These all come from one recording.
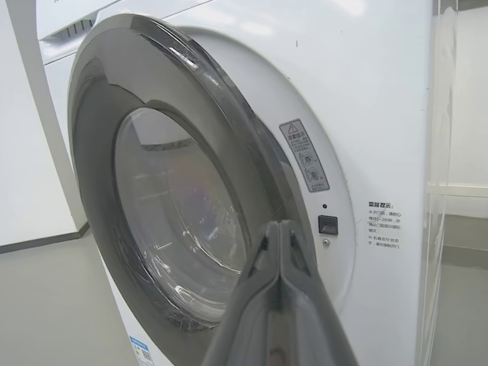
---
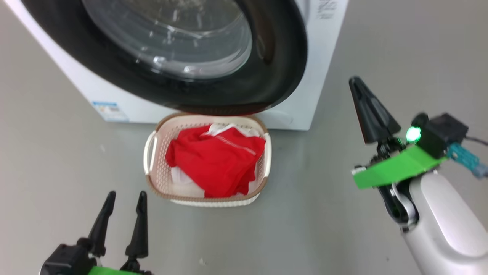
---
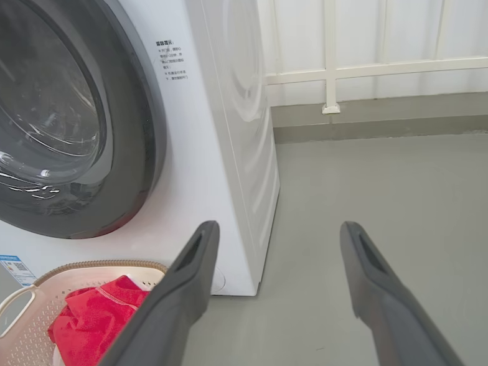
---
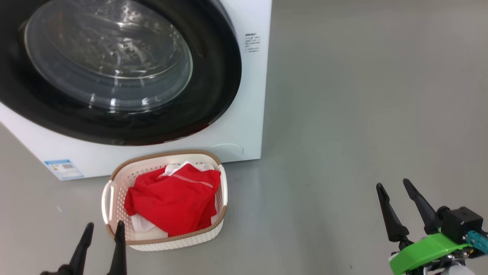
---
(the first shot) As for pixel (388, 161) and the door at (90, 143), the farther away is the door at (90, 143).
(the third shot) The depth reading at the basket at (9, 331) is 514 millimetres.
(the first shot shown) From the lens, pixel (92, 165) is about 484 millimetres away.
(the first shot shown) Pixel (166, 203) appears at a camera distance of 494 millimetres.
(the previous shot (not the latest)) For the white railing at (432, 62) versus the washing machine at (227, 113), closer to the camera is the washing machine.
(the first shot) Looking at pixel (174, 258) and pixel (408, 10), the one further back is pixel (174, 258).
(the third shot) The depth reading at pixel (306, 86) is 1131 millimetres.
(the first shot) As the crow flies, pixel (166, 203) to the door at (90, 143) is 140 millimetres.
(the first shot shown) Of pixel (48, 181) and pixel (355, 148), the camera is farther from pixel (48, 181).
